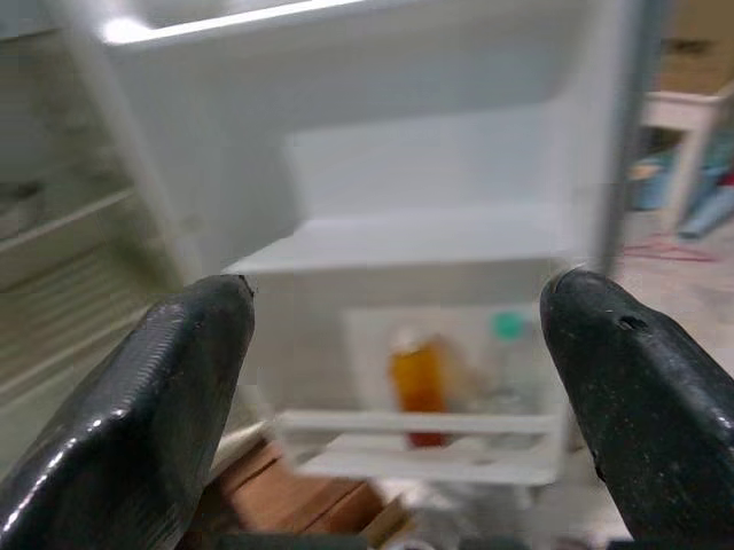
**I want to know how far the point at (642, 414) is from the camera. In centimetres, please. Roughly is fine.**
roughly 7 centimetres

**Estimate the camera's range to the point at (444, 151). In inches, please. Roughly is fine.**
roughly 16 inches

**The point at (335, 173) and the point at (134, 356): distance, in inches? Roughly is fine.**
roughly 15 inches

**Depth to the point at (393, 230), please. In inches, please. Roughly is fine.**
roughly 17 inches

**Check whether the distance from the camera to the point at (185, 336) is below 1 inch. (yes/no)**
no

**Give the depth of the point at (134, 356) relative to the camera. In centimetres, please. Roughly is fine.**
roughly 6 centimetres

